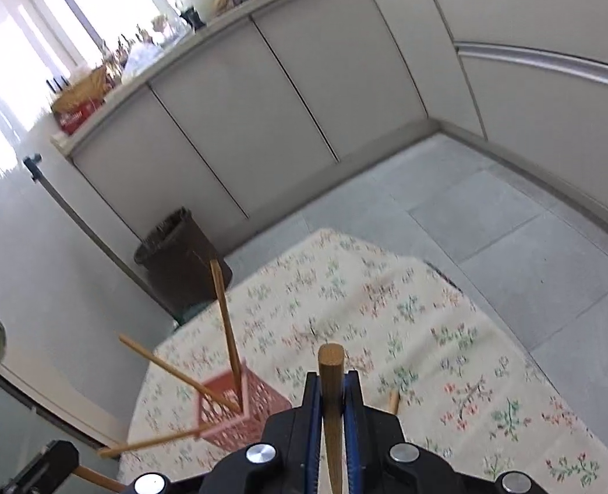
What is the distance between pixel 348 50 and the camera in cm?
112.3

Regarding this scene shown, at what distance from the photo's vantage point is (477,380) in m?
0.32

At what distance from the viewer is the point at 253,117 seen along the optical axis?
1195 mm

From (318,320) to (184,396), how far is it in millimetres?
265

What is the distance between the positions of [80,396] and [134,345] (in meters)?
0.34

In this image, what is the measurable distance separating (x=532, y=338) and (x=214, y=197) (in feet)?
3.71

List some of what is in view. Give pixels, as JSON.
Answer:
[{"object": "basket", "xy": [237, 412]}]

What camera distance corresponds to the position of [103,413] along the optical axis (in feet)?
1.90

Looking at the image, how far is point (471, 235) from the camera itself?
2.767 ft

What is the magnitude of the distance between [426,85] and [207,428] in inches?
48.31

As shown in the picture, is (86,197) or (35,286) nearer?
(35,286)

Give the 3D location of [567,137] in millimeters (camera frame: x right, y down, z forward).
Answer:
(543, -256, 584)

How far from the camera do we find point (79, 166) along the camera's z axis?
113.2 cm

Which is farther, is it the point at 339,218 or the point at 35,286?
the point at 339,218

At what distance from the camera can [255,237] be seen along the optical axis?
1.44 m

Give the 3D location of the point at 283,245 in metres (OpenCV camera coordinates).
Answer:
(-0.071, -0.006, 1.278)

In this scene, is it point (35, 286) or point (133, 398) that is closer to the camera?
point (35, 286)

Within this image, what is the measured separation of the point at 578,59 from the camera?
426 mm
